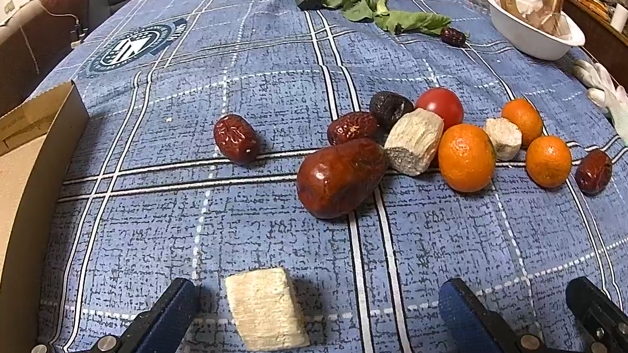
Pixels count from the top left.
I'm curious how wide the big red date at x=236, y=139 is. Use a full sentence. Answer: A gripper closing on the big red date at x=236, y=139 needs an opening of about 2.1 cm.
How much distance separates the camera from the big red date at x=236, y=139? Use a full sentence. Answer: From where the picture was taken, the big red date at x=236, y=139 is about 14.0 cm away.
